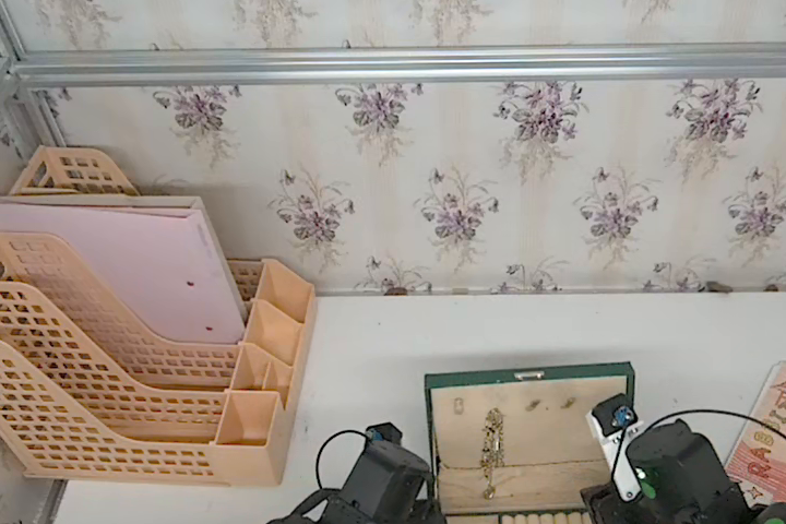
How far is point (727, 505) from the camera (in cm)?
63.0
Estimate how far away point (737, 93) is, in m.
1.04
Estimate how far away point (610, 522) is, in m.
0.74
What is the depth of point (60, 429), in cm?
93.3
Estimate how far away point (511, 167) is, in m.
1.12
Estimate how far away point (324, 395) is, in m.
1.11
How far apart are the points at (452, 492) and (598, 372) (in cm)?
22.4
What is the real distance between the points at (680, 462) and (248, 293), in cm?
70.0
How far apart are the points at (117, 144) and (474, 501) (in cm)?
68.2
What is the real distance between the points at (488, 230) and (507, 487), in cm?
43.5
